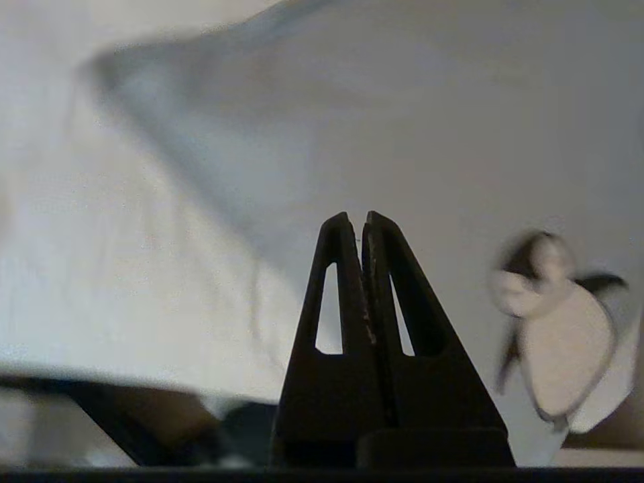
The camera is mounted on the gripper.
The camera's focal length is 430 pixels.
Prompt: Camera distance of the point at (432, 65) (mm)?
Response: 359 mm

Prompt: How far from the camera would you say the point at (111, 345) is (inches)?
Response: 13.8 in

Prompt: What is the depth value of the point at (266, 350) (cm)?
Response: 36.7 cm

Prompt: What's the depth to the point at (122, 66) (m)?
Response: 0.350 m

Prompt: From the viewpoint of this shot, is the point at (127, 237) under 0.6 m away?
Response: Yep

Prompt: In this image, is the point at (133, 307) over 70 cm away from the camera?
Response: Nope

